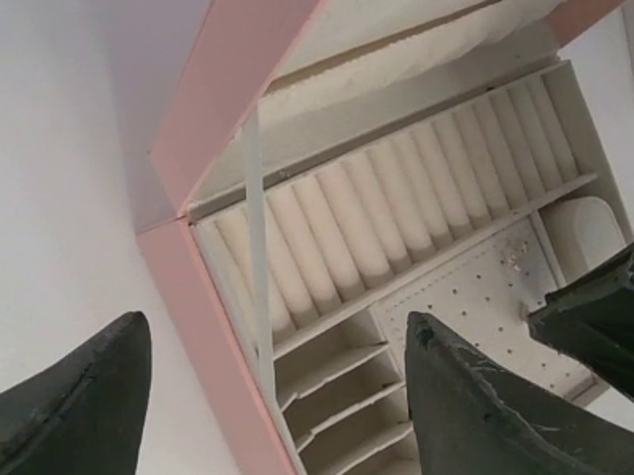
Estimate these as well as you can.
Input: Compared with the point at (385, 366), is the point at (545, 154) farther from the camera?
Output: yep
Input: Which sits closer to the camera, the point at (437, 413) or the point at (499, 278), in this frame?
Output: the point at (437, 413)
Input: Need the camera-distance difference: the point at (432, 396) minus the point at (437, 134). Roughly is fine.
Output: -219 mm
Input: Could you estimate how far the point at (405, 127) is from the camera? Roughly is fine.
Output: 316 mm
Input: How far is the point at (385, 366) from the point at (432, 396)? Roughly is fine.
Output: 189 mm
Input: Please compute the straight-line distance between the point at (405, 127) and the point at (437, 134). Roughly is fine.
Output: 31 mm
